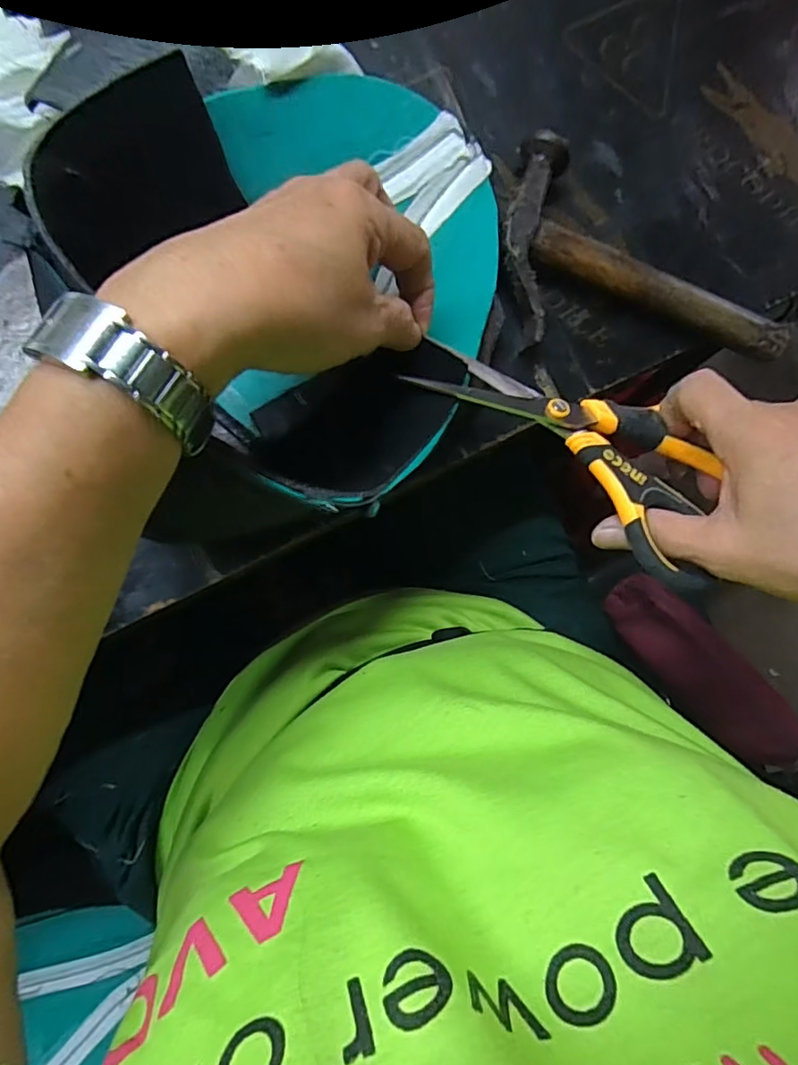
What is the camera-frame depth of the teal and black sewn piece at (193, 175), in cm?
25.7
